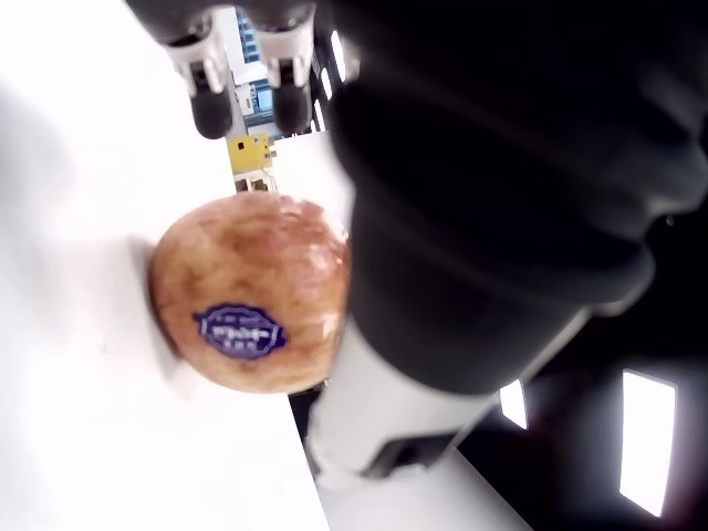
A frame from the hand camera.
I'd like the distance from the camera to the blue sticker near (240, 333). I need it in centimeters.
13.2 cm.
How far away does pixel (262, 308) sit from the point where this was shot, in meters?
0.131 m.
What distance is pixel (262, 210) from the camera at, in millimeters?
142 mm.
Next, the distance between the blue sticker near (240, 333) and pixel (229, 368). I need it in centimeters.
1.6 cm.
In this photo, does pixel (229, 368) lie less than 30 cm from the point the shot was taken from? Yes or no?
Yes.
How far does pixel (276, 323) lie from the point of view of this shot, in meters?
0.133 m.
